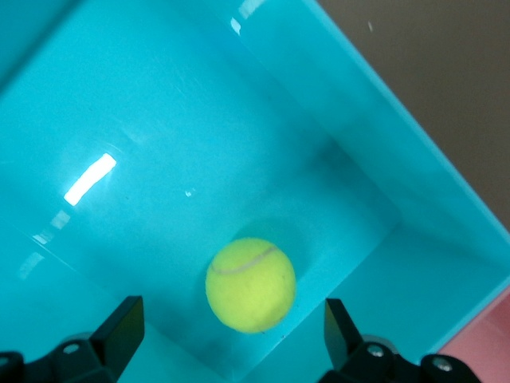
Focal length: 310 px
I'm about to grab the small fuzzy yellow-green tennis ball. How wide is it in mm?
67 mm.
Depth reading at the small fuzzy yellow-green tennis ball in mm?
220 mm.
